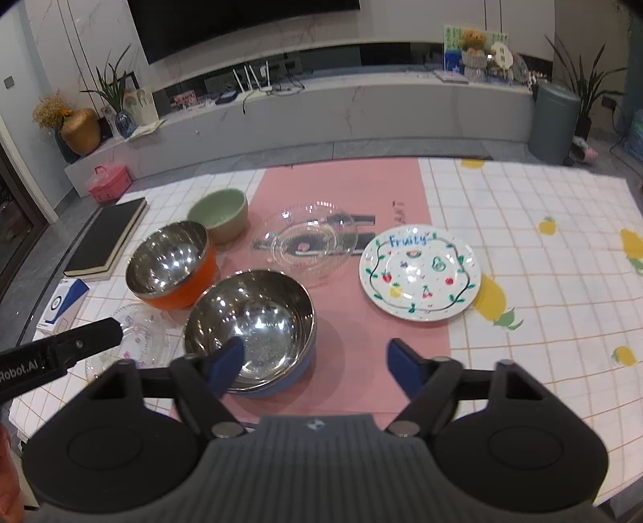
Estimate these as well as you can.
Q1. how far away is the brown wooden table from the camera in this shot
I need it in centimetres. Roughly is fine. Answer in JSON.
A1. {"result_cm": null}

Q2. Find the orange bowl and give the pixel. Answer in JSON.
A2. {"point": [171, 269]}

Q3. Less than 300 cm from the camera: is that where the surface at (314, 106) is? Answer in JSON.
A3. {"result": true}

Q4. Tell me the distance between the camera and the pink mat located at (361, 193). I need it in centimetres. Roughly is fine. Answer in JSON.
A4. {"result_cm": 47}

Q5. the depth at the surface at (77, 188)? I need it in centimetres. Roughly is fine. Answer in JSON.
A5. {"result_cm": 175}

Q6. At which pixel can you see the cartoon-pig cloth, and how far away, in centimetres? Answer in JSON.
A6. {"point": null, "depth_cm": null}

